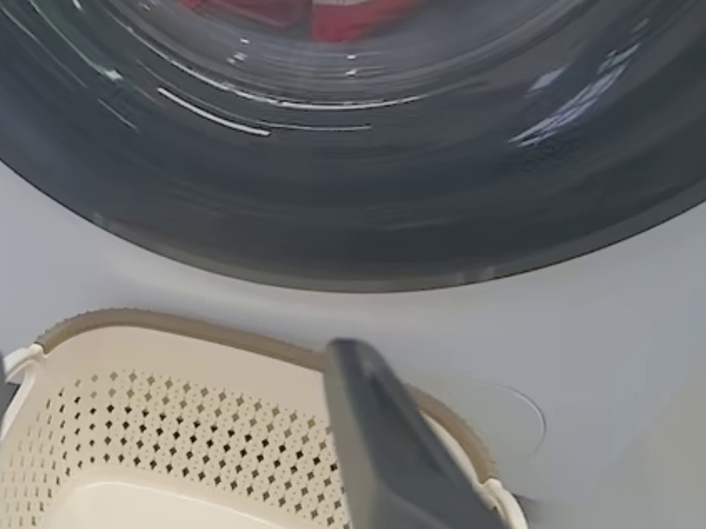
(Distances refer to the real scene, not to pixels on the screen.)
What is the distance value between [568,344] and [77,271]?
30.4 cm

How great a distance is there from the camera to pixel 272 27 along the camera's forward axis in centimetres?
43.8

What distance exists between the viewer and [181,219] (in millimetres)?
425

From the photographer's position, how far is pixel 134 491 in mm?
560

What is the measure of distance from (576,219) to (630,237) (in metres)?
0.034

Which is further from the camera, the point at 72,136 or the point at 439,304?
the point at 439,304

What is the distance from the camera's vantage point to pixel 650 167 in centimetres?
41.0

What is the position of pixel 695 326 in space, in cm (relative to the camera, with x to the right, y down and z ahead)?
(19.1, 3.6, 52.3)

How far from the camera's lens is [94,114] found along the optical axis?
39.7cm

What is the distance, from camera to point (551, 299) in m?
0.514

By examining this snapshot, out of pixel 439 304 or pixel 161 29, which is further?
pixel 439 304

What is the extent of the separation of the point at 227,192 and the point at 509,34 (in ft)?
0.515

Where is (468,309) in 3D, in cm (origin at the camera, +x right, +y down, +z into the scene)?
(6.6, 2.7, 51.8)

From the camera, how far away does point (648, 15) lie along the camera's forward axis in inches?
15.28

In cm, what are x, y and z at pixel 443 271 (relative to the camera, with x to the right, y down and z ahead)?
(4.4, 0.4, 44.5)

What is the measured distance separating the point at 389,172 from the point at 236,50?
10.3 cm

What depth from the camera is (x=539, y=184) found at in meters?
0.418

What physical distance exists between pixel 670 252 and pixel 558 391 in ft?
0.392

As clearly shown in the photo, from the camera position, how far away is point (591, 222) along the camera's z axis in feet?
1.404

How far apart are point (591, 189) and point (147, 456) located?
335mm
